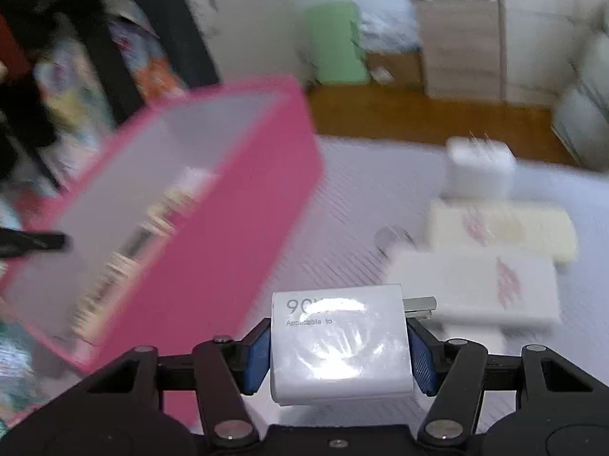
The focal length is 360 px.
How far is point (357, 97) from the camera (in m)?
2.135
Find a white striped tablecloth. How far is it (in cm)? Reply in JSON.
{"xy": [607, 297], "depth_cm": 21.5}
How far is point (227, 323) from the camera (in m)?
0.256
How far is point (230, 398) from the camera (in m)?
0.068
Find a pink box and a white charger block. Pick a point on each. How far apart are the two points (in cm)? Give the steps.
Pink box: at (228, 221), depth: about 24.3 cm
White charger block: at (338, 326), depth: about 12.6 cm
Offset across the image: about 9.0 cm
Depth offset = 24.3 - 12.6 = 11.7 cm
Total distance = sqrt(offset across the image^2 + depth offset^2) = sqrt(9.0^2 + 11.7^2) = 14.8 cm
